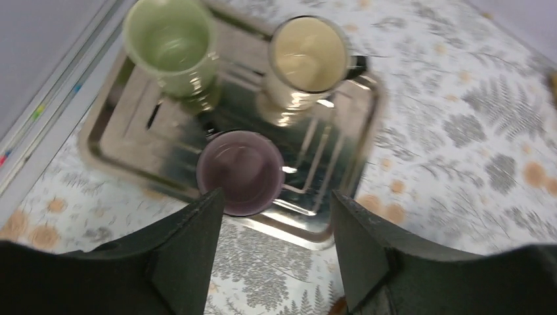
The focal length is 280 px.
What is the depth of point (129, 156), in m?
0.347
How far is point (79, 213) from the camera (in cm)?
33.5
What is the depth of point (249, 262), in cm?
36.2
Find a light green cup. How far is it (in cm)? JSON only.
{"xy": [169, 25], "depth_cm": 31.4}
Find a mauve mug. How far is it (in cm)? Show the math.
Position in the image: (240, 163)
Opposite edges: (196, 173), (283, 173)
Span in the image = 283 - 196 = 87 px
True span: about 8.6 cm
Distance from the camera = focal length * true span / span in the image = 280 * 8.6 / 87 = 27.7 cm
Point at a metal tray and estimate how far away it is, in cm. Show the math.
Position in the image: (142, 137)
Opposite edges: (113, 68), (362, 166)
Span in the image = sqrt((362 - 113)^2 + (166 - 68)^2) = 268 px
True span: about 34.6 cm
Distance from the camera = focal length * true span / span in the image = 280 * 34.6 / 268 = 36.1 cm
